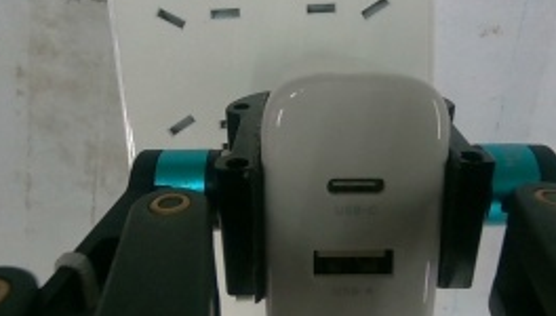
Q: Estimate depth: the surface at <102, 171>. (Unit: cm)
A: 16.2
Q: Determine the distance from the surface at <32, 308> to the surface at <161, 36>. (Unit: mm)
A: 83
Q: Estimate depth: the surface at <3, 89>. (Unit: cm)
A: 15.6
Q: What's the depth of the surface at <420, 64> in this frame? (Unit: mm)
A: 122
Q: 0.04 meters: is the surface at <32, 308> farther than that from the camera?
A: yes
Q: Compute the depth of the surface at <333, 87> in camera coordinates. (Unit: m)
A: 0.085
